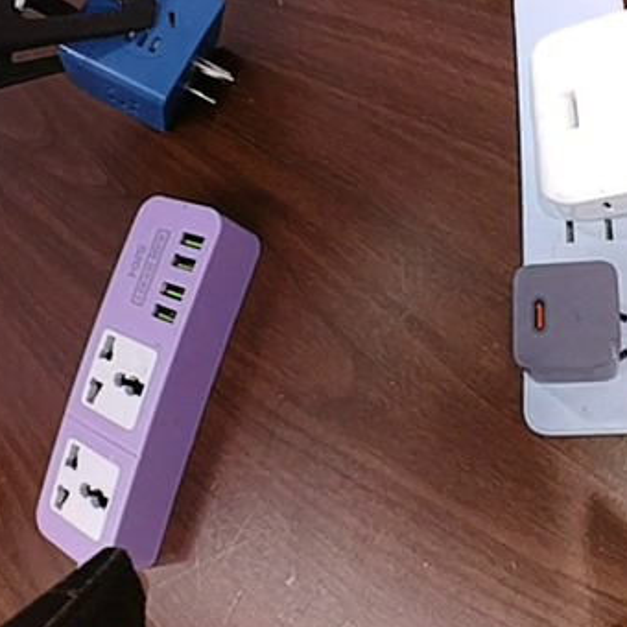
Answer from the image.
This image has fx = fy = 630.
In the camera view, is neither 'the gripper is left of the purple power strip' nor 'the purple power strip is right of the gripper' false? No
Suppose the purple power strip gets nudged to the right in the picture; would it end up more centred? Yes
